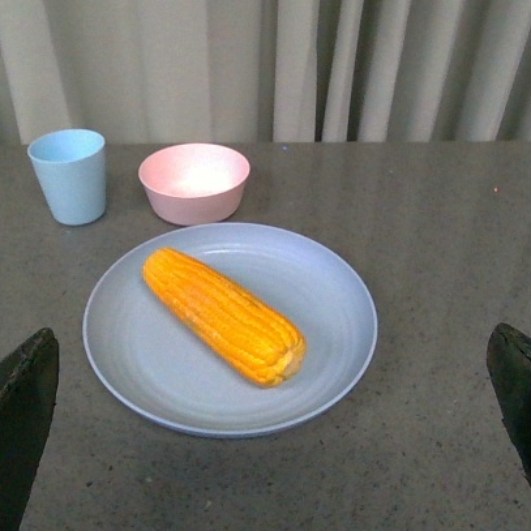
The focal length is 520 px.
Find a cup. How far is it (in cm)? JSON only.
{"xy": [69, 185], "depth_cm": 51.2}
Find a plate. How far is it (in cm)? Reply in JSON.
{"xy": [145, 355], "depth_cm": 38.7}
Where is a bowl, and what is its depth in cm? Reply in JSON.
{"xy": [195, 182], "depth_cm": 60.6}
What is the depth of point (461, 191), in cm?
60.2
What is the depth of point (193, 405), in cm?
35.2
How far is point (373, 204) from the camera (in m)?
0.579
